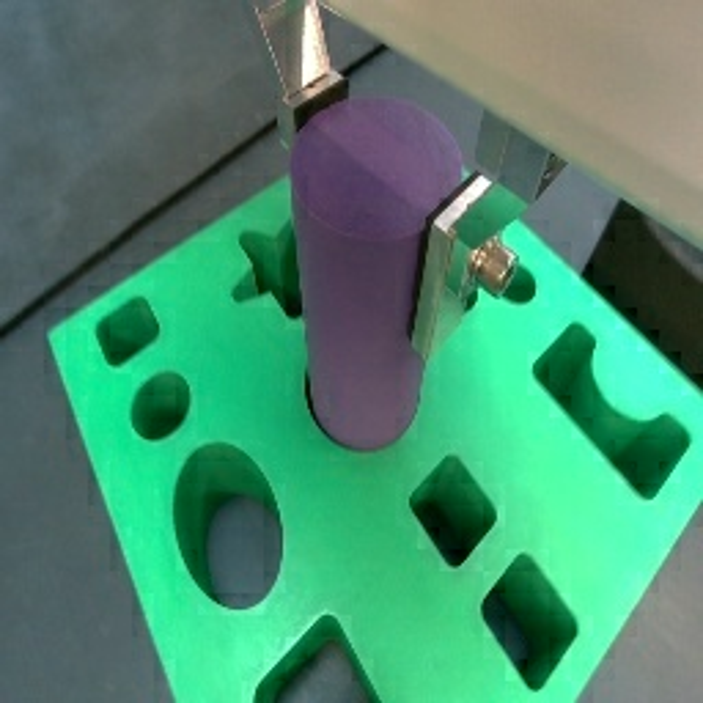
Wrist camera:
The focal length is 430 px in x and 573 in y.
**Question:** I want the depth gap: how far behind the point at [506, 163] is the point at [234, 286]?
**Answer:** 12.3 cm.

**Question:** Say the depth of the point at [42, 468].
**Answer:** 23.1 cm.

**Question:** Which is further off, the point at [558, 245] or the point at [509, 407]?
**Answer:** The point at [558, 245].

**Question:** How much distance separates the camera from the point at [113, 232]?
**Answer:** 28.7 cm.

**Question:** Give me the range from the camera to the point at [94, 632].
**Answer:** 19.7 cm.

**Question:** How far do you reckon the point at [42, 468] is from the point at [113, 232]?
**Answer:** 12.2 cm.

